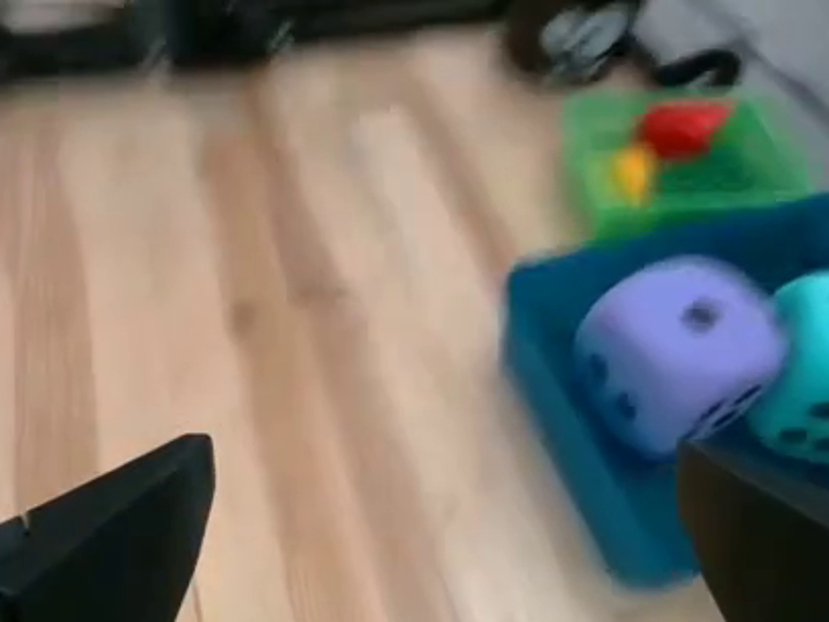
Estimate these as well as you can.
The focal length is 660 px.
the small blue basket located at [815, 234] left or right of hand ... right
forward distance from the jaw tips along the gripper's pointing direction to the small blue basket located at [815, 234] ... 337 millimeters
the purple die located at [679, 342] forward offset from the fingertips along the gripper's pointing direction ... 215 millimeters
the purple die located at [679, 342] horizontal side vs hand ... right
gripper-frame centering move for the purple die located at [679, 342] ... right: 137 millimeters, then down: 55 millimeters
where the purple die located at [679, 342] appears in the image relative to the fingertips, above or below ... above
